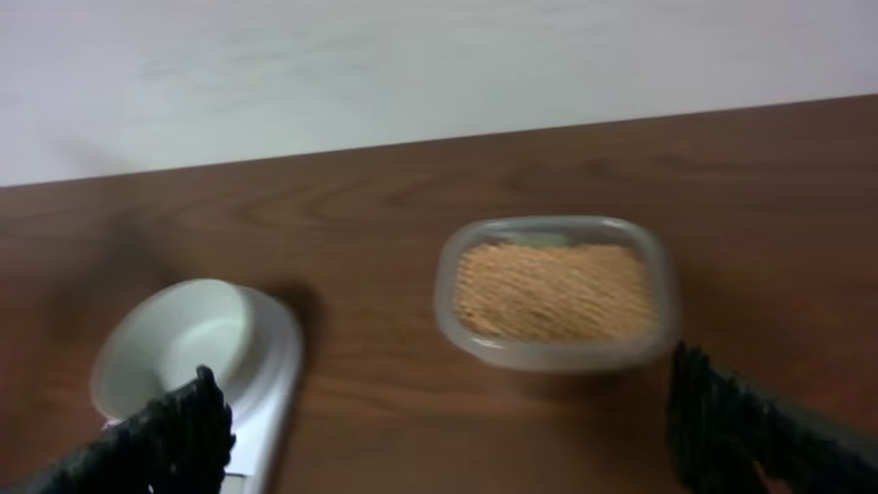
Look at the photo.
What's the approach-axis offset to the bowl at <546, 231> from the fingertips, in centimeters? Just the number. 26.0
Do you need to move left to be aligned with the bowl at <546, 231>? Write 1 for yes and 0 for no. 0
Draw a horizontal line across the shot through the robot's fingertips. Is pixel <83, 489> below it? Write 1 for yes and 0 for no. 1
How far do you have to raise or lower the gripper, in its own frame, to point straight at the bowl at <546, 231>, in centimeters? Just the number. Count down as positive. 6.8
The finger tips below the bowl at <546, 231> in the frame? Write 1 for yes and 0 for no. 1
